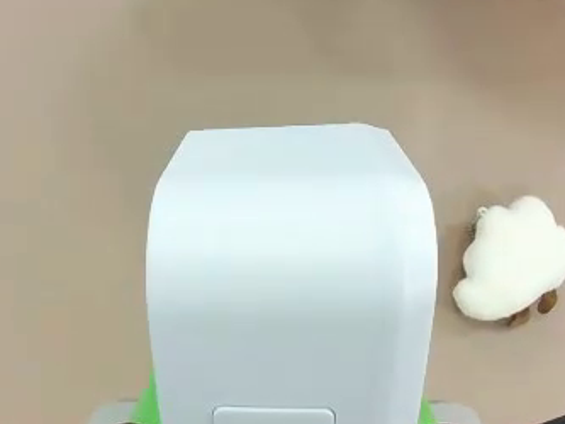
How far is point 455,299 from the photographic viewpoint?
406 mm

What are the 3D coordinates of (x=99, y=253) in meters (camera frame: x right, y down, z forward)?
(-0.107, 0.024, 0.349)

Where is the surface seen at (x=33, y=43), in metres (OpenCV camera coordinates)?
(-0.161, -0.109, 0.366)

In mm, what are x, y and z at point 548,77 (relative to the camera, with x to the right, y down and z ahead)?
(238, -120, 507)

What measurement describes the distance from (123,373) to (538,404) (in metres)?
0.30

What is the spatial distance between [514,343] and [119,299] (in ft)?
0.93

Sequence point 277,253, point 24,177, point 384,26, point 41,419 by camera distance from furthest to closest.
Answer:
point 384,26, point 24,177, point 41,419, point 277,253

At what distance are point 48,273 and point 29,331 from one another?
0.04 m

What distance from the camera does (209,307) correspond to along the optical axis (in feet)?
0.28

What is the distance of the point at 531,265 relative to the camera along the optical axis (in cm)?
40.4

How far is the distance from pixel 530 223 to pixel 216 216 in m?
0.38

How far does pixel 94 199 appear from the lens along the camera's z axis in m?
0.35

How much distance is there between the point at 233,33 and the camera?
0.41 metres

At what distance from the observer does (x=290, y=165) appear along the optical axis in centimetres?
9.4

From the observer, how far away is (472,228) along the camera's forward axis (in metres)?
0.44

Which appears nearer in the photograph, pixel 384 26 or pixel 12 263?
pixel 12 263

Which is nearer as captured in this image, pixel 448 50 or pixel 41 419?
pixel 41 419

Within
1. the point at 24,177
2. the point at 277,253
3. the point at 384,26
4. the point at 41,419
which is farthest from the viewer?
the point at 384,26

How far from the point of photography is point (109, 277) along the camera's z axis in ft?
1.14

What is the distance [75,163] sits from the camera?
0.36 meters

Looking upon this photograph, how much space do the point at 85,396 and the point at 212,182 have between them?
0.28 meters

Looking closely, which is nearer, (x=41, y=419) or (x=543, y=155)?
(x=41, y=419)
